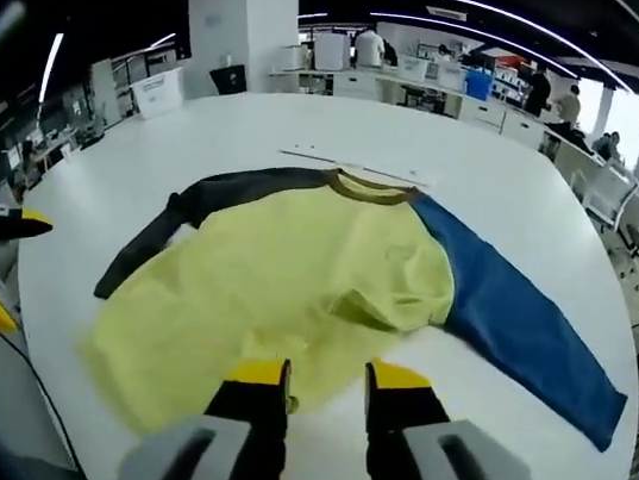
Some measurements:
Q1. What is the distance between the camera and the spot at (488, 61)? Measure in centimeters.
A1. I'd say 333.7 centimeters.

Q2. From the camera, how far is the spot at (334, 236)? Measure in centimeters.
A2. The camera is 27.9 centimeters from the spot at (334, 236).

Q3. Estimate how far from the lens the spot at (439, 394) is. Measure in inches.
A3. Depth: 5.9 inches.

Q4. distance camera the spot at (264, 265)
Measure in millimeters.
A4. Looks like 249 millimeters.

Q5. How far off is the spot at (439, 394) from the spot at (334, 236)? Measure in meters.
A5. It comes to 0.193 meters.

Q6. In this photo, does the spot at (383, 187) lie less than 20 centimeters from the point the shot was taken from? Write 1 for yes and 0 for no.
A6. 0

